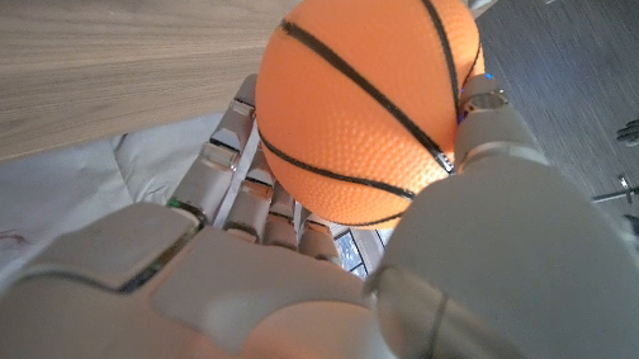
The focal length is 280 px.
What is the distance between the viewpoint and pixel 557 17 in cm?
165.5

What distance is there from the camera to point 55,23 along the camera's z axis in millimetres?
233

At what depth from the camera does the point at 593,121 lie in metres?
1.648

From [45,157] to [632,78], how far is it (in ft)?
7.939

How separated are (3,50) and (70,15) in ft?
0.204

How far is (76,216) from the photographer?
0.391m

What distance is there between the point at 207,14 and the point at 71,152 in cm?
29.3

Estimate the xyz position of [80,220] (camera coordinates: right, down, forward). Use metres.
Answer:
(-0.340, 0.053, 0.392)

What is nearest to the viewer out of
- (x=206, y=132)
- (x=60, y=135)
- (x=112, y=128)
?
(x=60, y=135)

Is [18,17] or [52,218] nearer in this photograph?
[18,17]

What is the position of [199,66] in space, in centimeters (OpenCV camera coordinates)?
(-16.4, -14.3, 38.2)

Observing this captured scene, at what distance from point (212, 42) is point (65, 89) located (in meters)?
0.167

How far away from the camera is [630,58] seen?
5.090 ft

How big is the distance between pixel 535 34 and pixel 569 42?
17.3 centimetres

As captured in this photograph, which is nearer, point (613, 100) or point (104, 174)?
point (104, 174)

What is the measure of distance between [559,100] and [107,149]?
7.182 ft

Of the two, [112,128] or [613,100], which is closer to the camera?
[112,128]

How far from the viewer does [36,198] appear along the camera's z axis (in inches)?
14.70

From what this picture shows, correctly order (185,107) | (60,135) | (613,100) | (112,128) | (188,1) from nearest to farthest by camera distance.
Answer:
(188,1)
(60,135)
(112,128)
(185,107)
(613,100)

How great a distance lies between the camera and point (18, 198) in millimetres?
364

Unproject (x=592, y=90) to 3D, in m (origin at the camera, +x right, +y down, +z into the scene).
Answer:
(1.537, -0.462, 1.631)

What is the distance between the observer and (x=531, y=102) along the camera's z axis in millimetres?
1754

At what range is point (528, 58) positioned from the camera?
68.04 inches
